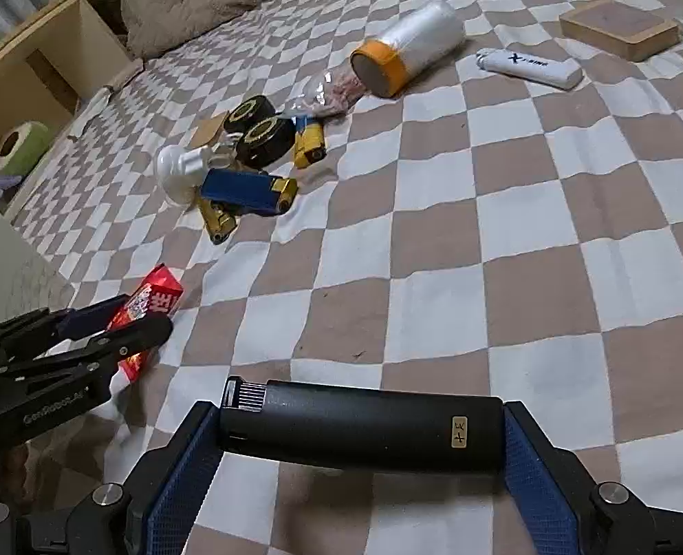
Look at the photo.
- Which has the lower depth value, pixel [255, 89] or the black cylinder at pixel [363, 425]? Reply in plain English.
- It's the black cylinder at pixel [363, 425].
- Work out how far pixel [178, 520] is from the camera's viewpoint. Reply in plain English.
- About 76 mm from the camera.
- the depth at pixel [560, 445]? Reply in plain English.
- Roughly 105 mm.
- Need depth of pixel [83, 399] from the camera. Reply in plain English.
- Roughly 167 mm.
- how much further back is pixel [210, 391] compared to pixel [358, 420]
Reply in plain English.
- Approximately 85 mm.
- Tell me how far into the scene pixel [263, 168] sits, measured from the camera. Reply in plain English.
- 307 mm.
